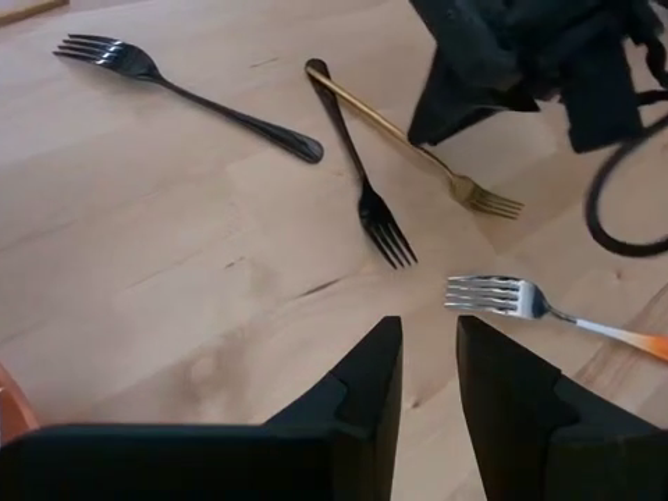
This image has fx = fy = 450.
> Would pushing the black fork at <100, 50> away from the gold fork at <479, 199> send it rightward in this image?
No
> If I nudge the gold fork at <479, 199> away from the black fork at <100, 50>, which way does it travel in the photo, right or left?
Right
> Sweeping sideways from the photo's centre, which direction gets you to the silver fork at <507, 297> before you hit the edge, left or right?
Right
